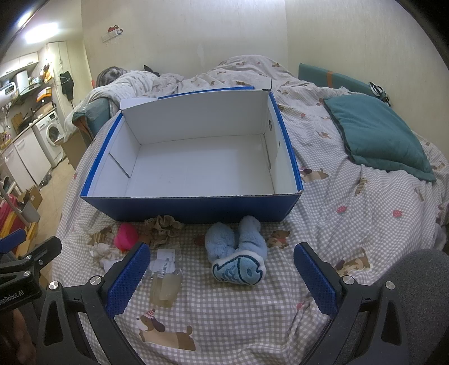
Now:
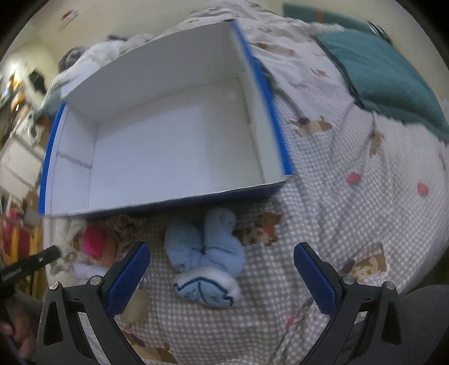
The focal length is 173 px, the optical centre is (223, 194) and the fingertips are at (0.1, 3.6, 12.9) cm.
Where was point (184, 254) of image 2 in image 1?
[221, 247]
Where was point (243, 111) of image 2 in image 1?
[266, 158]
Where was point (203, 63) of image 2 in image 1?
[241, 118]
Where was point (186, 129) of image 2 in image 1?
[221, 164]
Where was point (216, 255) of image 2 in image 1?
[248, 246]
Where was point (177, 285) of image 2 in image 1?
[217, 265]
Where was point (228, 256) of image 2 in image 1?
[257, 247]
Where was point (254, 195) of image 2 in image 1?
[272, 213]
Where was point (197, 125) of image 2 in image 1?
[229, 162]
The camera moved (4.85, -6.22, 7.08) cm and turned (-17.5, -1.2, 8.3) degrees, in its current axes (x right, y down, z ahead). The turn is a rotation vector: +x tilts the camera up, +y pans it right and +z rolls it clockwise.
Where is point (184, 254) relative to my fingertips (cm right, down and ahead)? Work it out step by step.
Match in image 1: (221, 247)
Lens distortion: small
Corrected for the turn = (221, 247) rotated by (17.5, 1.2, -8.3) degrees = (228, 192)
Parallax in y = 192 - 254 = -62 px
Pixels from centre = 192 - 194 = -2 px
Depth = (focal length × move down - pixels from centre × move ahead) / parallax = (173 × (-6.22) - (-2) × 7.08) / (-62) = (-1076.06 - (-14.16)) / (-62) = -1061.9 / (-62) = 17.1 cm
Right of the camera ≈ -4.1 cm
Down from the camera ≈ 6.2 cm
From the fingertips = (right, down, depth) - fingertips = (-4.1, 6.2, 17.1) - (0.1, 3.6, 12.9) = (-4.2, 2.6, 4.2) cm
Is that point where the fingertips would close? no
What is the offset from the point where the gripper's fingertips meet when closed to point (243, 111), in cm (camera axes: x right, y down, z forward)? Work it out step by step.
Match in image 1: (266, 158)
Lens distortion: small
Corrected for the turn = (266, 158) rotated by (17.5, 1.2, -8.3) degrees = (265, 90)
Parallax in x = 265 - 243 = 22 px
Pixels from centre = 265 - 223 = 42 px
Depth = (focal length × move right - pixels from centre × move ahead) / parallax = (173 × 4.85 - 42 × 7.08) / 22 = (839.05 - 297.36) / 22 = 541.69 / 22 = 24.6 cm
Right of the camera ≈ 3.1 cm
Down from the camera ≈ -13.0 cm
From the fingertips = (right, down, depth) - fingertips = (3.1, -13.0, 24.6) - (0.1, 3.6, 12.9) = (3.0, -16.6, 11.7) cm
Is that point where the fingertips would close? no
